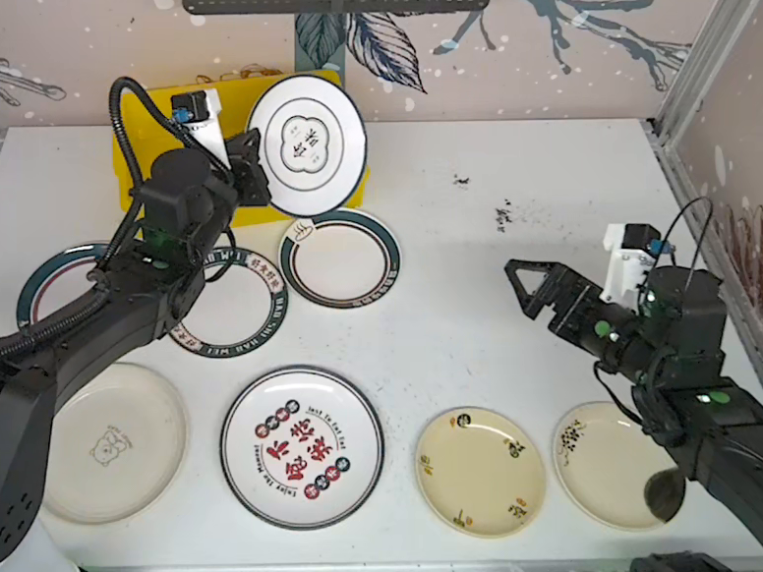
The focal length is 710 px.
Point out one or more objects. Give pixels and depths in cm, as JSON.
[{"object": "white plate red characters", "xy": [302, 447], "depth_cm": 87.8}]
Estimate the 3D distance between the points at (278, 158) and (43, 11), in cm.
49.8
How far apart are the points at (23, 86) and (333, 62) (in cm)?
53.5
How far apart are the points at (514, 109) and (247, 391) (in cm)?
71.5
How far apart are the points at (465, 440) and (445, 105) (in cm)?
60.3
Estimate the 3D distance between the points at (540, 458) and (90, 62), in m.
0.895
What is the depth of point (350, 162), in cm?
94.6
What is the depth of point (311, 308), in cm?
101.1
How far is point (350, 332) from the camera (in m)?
0.993
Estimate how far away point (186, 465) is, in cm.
85.7
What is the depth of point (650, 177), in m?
1.189
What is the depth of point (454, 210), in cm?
113.2
